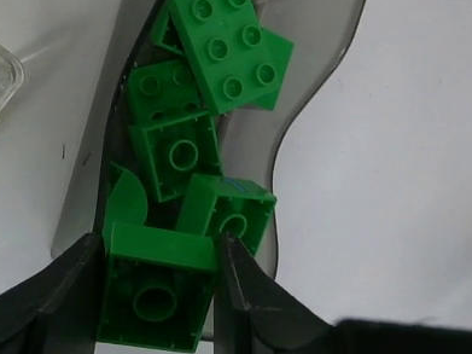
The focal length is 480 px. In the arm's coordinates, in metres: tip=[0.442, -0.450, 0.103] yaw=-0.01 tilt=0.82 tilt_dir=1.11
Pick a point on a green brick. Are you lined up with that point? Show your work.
Green brick: at (155, 286)
Going straight down, the gripper lands at: (147, 247)
Offset right in the image ≈ -0.005 m
Offset up in the image ≈ -0.006 m
Image right, in the arm's axes = (cos(yaw), sin(yaw)) = (cos(-0.01), sin(-0.01)) = (1.000, -0.010)
Image up, in the arm's axes = (-sin(yaw), cos(yaw)) = (0.010, 1.000)
Move = offset right × image right + offset up × image up = -0.005 × (1.000, -0.010) + (-0.006) × (0.010, 1.000) = (-0.005, -0.006) m
New position = tip + move = (0.442, -0.450) + (-0.005, -0.006) = (0.437, -0.456) m
Distance to move = √((-0.005)² + (-0.006)²) = 0.008 m
Lined up (within 0.02 m)? 0.008 < 0.02, so yes
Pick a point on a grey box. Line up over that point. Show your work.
Grey box: at (331, 33)
Going straight down, the gripper lands at: (147, 247)
Offset right in the image ≈ 0.089 m
Offset up in the image ≈ 0.075 m
Image right, in the arm's axes = (cos(yaw), sin(yaw)) = (cos(-0.01), sin(-0.01)) = (1.000, -0.010)
Image up, in the arm's axes = (-sin(yaw), cos(yaw)) = (0.010, 1.000)
Move = offset right × image right + offset up × image up = 0.089 × (1.000, -0.010) + 0.075 × (0.010, 1.000) = (0.090, 0.074) m
New position = tip + move = (0.442, -0.450) + (0.090, 0.074) = (0.532, -0.376) m
Distance to move = √(0.090² + 0.074²) = 0.117 m
Lined up before moving (within 0.02 m)? 0.117 ≥ 0.02, so no
